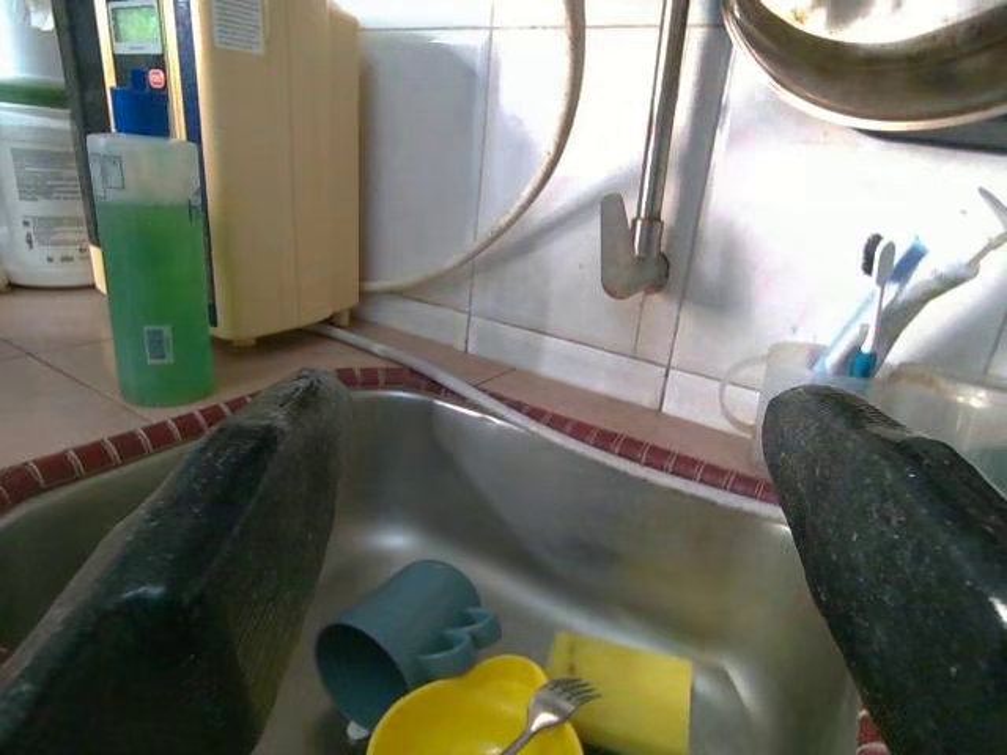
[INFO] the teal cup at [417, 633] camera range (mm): 375
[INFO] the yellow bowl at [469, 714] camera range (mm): 350
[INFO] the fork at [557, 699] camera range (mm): 343
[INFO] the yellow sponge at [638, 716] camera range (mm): 381
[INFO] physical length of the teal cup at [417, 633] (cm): 11
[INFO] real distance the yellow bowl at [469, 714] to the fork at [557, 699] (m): 0.05
